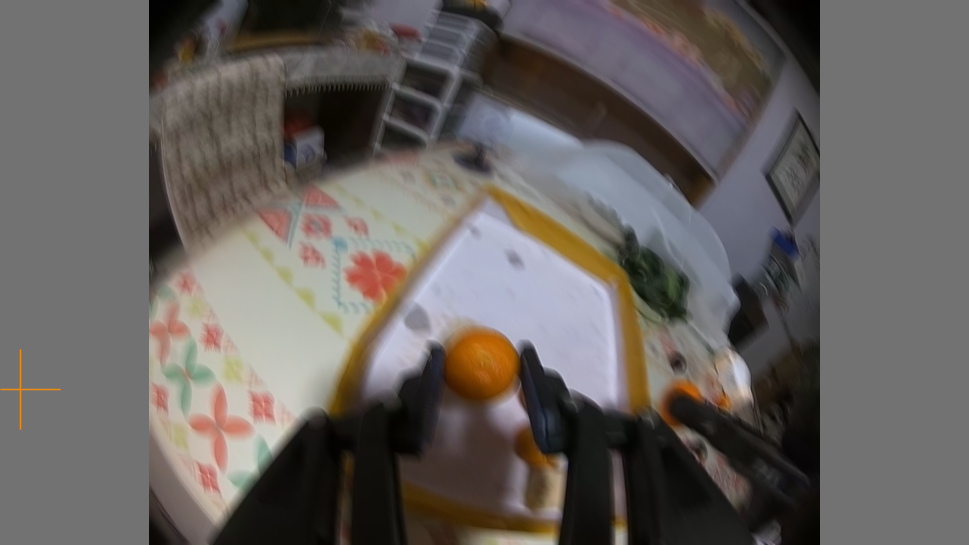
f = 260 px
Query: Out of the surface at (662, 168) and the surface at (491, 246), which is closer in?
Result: the surface at (491, 246)
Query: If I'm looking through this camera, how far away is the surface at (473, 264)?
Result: 10.3 in
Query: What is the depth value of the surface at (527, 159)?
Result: 24.4 in
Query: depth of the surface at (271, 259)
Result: 6.4 in
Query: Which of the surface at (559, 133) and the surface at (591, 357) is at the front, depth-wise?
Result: the surface at (591, 357)
